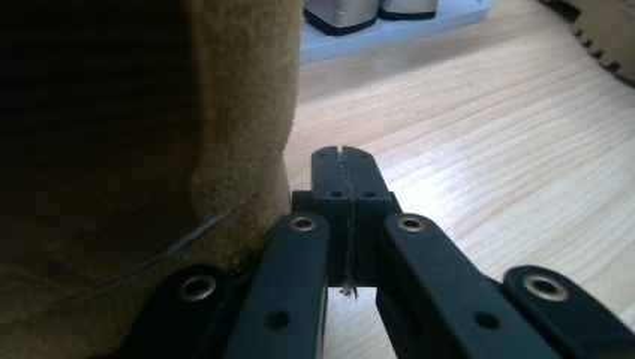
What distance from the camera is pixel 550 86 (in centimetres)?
25.8

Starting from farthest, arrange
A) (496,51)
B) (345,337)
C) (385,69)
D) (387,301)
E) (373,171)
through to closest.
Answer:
(496,51) → (385,69) → (345,337) → (373,171) → (387,301)

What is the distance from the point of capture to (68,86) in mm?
41

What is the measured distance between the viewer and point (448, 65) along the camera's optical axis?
25.9 cm

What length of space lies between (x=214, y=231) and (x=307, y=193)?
0.032 metres

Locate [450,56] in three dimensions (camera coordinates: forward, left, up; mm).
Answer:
(267, -109, 102)

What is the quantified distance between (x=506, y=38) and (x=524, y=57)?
0.029 metres

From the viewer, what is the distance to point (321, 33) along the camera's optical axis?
24.5 cm

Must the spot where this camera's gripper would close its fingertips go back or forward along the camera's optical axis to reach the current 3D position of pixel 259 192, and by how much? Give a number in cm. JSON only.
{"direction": "back", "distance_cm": 3.8}

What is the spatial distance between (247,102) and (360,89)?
186 millimetres

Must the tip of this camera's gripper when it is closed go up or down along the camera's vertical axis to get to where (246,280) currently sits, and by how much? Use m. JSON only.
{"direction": "down", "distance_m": 0.026}

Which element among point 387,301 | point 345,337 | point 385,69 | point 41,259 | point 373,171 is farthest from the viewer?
point 385,69

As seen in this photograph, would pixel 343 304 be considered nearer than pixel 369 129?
Yes

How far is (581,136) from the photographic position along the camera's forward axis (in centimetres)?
22.6

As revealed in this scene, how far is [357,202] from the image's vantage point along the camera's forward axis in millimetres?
86

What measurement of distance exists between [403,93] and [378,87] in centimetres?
1.9

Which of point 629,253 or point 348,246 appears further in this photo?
point 629,253

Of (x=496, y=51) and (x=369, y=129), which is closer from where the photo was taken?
(x=369, y=129)

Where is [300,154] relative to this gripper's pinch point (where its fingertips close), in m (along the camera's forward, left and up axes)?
(0.080, 0.015, 0.010)

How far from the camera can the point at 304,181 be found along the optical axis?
0.581ft

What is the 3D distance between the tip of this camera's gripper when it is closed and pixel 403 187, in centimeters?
8.7

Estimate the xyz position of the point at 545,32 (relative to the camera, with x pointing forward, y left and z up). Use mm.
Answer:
(311, -220, 142)

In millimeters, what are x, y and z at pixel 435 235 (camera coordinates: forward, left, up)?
(73, -26, -13)

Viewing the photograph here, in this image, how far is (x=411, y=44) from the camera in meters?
0.270

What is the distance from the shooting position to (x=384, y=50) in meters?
0.261

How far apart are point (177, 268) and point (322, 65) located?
205 mm

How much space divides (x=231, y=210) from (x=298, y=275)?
0.019m
